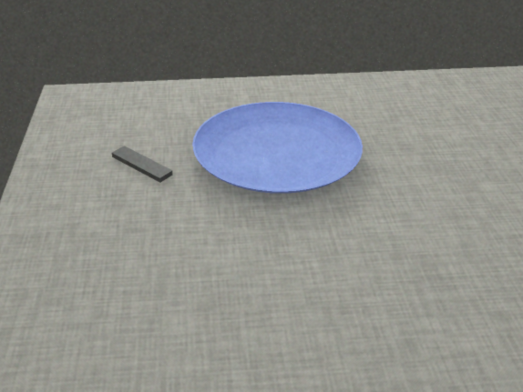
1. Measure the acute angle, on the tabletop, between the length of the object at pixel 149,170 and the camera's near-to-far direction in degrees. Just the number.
52
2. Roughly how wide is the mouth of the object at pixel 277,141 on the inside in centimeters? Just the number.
17.5
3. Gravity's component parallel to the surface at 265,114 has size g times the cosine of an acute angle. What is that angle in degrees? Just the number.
63
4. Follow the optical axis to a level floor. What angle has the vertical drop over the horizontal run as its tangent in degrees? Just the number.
37
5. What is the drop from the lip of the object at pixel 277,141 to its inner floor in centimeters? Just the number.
1.4
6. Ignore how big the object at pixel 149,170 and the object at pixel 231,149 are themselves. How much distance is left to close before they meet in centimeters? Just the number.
2.8
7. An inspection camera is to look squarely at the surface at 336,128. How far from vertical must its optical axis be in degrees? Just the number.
31
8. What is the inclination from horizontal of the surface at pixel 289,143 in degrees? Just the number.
0
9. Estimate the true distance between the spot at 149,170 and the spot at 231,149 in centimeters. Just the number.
9.5
